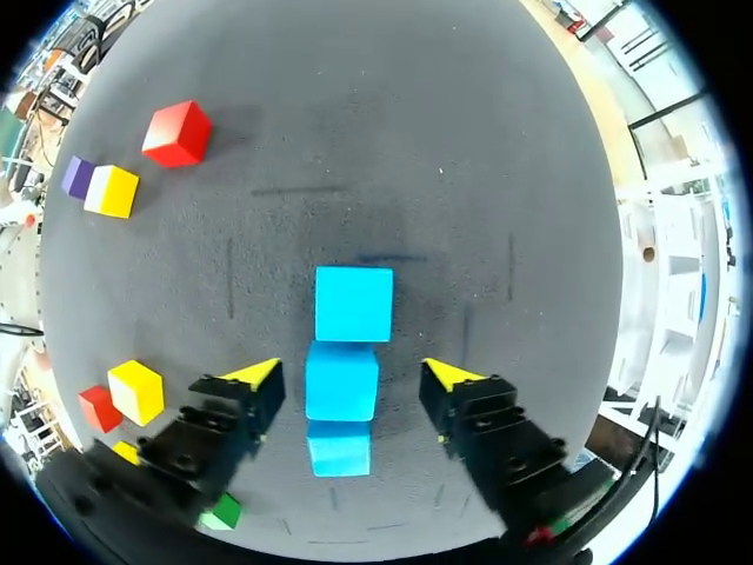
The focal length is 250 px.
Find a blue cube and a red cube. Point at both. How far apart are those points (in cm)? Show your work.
Blue cube: at (354, 294), depth ≈ 9.7 cm
Red cube: at (179, 130), depth ≈ 8.8 cm
Difference in the image plane ≈ 12.6 cm
Depth difference = 9.7 - 8.8 = 0.9 cm
Straight-line distance = sqrt(difference in the image plane^2 + depth difference^2) = sqrt(12.6^2 + 0.9^2) = 12.6 cm
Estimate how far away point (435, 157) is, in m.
0.128
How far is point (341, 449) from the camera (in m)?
0.097
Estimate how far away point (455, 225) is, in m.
0.130
